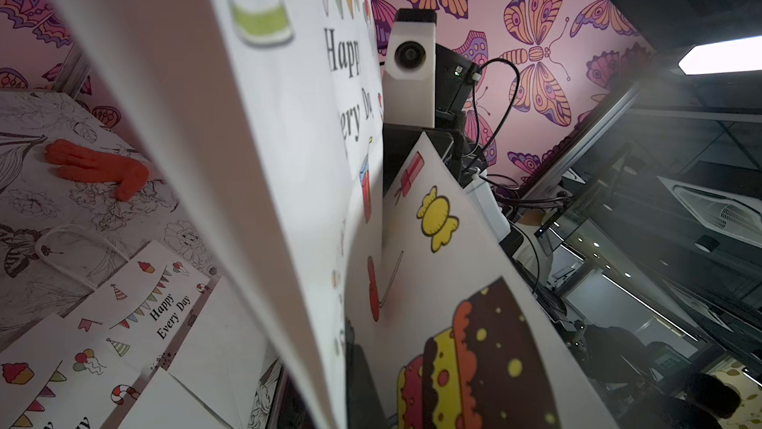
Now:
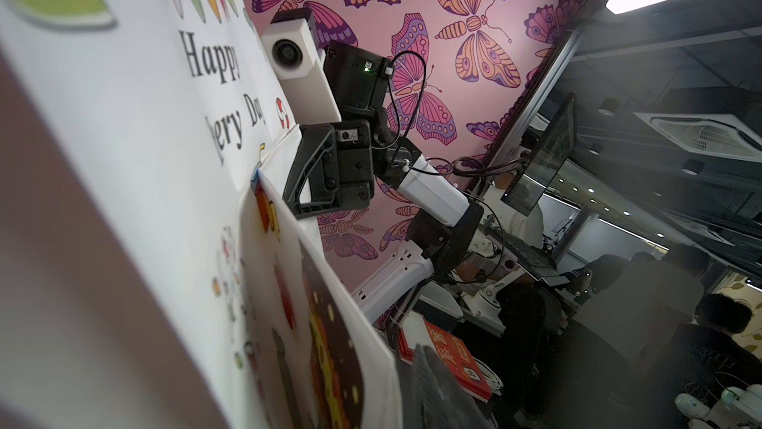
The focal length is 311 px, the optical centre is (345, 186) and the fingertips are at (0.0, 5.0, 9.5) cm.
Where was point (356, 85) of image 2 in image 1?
[443, 87]
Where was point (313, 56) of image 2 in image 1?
[433, 61]
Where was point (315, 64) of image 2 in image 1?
[432, 69]
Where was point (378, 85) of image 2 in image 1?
[462, 90]
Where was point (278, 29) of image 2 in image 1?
[407, 30]
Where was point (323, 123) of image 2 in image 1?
[414, 126]
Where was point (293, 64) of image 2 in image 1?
[412, 66]
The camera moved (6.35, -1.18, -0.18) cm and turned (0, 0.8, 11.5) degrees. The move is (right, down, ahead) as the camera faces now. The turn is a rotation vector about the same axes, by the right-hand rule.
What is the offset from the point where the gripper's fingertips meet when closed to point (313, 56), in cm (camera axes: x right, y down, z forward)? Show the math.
In image 1: (433, 61)
Lens distortion: small
With the camera's turn undone = (433, 61) rotated by (0, -0.8, -11.5) degrees = (402, 47)
Parallax in x = 402 - 313 = 89 px
Pixels from centre = 402 - 345 = 57 px
Depth = (focal length * move right - pixels from centre * move ahead) / parallax = (311 * 6.35 - 57 * (-0.18)) / 89 = (1974.85 - (-10.26)) / 89 = 1985.11 / 89 = 22.3 cm
Right of the camera: about -2.3 cm
Down from the camera: about -8.7 cm
Offset = (right, down, depth) - fingertips = (-2.3, -8.7, 22.3) - (0.0, 5.0, 9.5) = (-2.3, -13.7, 12.8) cm
Between the fingers? no
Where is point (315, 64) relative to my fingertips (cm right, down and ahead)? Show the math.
In image 1: (432, 69)
Lens distortion: small
With the camera's turn undone = (432, 69) rotated by (0, -0.8, -11.5) degrees = (402, 55)
Parallax in x = 402 - 315 = 87 px
Pixels from centre = 402 - 345 = 57 px
Depth = (focal length * move right - pixels from centre * move ahead) / parallax = (311 * 6.35 - 57 * (-0.18)) / 87 = (1974.85 - (-10.26)) / 87 = 1985.11 / 87 = 22.8 cm
Right of the camera: about -2.2 cm
Down from the camera: about -8.3 cm
Offset = (right, down, depth) - fingertips = (-2.2, -8.3, 22.8) - (0.0, 5.0, 9.5) = (-2.2, -13.3, 13.3) cm
Between the fingers? no
